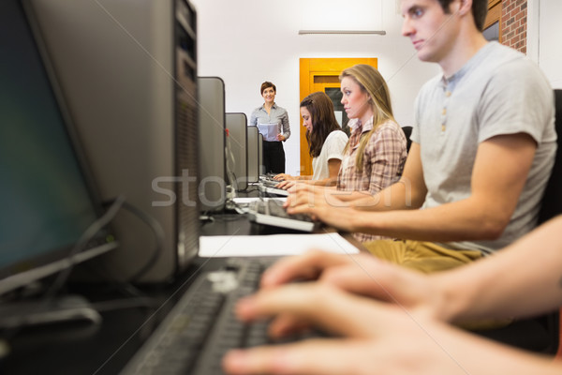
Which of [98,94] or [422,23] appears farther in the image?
[422,23]

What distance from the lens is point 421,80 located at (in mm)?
5094

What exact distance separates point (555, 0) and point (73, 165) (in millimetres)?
3842

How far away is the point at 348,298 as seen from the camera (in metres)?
0.24

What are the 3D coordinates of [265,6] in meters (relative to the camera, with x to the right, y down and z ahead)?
(-0.20, -2.37, 4.73)

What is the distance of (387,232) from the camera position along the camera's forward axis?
0.89 m

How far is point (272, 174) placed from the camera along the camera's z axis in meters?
3.85

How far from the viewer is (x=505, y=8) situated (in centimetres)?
372

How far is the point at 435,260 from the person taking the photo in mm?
840

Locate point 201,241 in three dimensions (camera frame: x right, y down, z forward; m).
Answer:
(-0.18, 0.12, 0.84)

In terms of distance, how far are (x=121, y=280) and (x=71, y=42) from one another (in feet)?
1.18

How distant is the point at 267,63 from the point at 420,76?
2.15 metres

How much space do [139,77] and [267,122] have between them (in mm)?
4101

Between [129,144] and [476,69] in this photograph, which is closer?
[129,144]

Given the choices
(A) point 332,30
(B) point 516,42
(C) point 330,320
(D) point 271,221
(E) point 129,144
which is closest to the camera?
(C) point 330,320

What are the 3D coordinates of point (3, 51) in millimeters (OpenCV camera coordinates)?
(-328, -161, 427)

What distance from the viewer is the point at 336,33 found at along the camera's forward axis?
190 inches

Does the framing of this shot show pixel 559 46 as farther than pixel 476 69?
Yes

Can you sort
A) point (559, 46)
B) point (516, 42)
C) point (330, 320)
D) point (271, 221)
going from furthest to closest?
point (516, 42), point (559, 46), point (271, 221), point (330, 320)

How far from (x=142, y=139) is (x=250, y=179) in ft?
8.59

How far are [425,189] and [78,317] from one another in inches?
42.5

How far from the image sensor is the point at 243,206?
1432 mm

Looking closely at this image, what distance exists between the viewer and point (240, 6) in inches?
185
